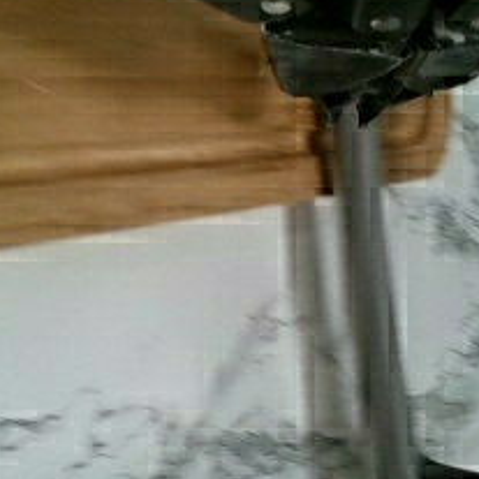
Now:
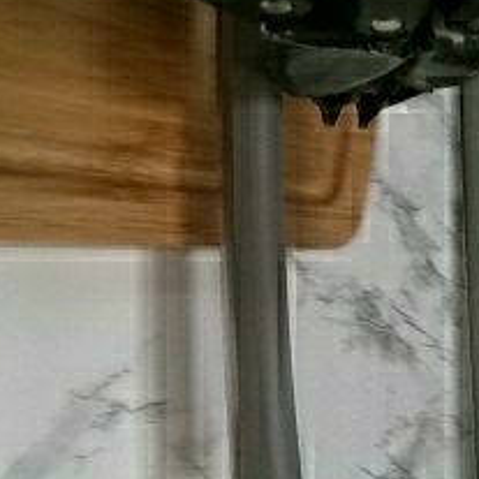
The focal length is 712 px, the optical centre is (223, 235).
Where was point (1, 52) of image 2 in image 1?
[193, 73]
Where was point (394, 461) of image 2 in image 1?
[472, 340]
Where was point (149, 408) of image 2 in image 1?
[298, 321]
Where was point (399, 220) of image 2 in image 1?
[466, 141]
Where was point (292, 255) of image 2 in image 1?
[387, 186]
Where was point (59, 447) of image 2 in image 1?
[243, 356]
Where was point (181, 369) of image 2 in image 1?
[316, 288]
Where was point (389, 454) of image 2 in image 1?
[469, 335]
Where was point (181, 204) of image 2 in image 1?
[315, 165]
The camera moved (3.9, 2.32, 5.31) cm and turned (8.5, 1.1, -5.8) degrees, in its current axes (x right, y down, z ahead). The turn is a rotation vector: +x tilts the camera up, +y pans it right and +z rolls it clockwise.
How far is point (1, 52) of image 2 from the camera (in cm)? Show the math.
Match in image 1: (193, 73)
Lens distortion: small
Without the rotation = (193, 73) rotated by (-8.5, -1.1, 5.8) degrees = (191, 178)
Disparity in x = 191 - 1 = 190 px
Pixels from centre = 191 - 223 = -32 px
Depth = (focal length × move right - pixels from centre × move ahead) / disparity = (712 × 3.9 - (-32) × 5.31) / 190 = (2776.8 - (-169.92)) / 190 = 2946.72 / 190 = 15.5 cm
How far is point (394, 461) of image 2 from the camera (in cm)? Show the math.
Match in image 1: (472, 340)
Lens distortion: small
Without the rotation = (472, 340) rotated by (-8.5, -1.1, 5.8) degrees = (448, 475)
Disparity in x = 448 - 394 = 54 px
Pixels from centre = 448 - 223 = 225 px
Depth = (focal length × move right - pixels from centre × move ahead) / disparity = (712 × 3.9 - 225 × 5.31) / 54 = (2776.8 - 1194.75) / 54 = 1582.05 / 54 = 29.3 cm
